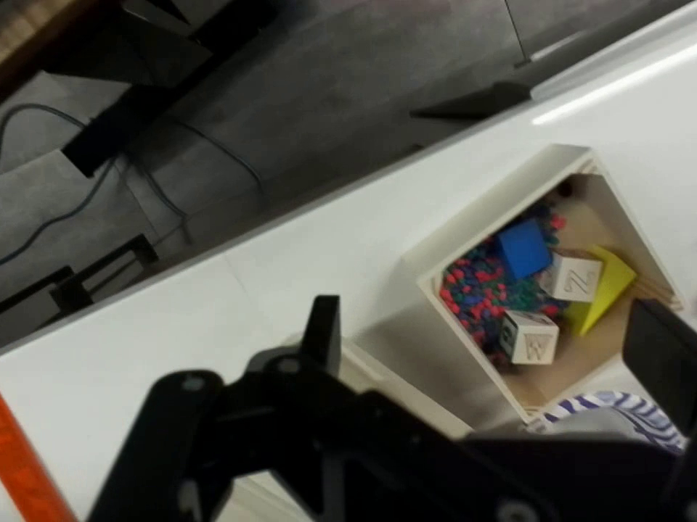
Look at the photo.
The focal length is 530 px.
Q: Between the spot at (x=164, y=275) and the yellow wedge at (x=605, y=291), how far is it in m?
A: 0.312
Q: Can you tell me whether the spot at (x=182, y=146) or the blue block at (x=525, y=248) is closer to the camera?
A: blue block at (x=525, y=248)
Q: Find the depth of the yellow wedge at (x=605, y=291). I need it in m.
A: 0.359
Q: Say the depth of the spot at (x=30, y=137). I need it in m.
A: 1.219
Q: What's the depth of the spot at (x=685, y=68) in this frame in m?
A: 0.347
Q: Compute the norm of the vector from the spot at (x=182, y=146) to the blue block at (x=525, y=248). I need it in m.
A: 1.041
Q: From the camera, how far is the spot at (x=11, y=441) in m?
A: 0.406
Q: ok so the spot at (x=164, y=275) and the spot at (x=284, y=142), which one is further away from the camera in this shot
A: spot at (x=284, y=142)
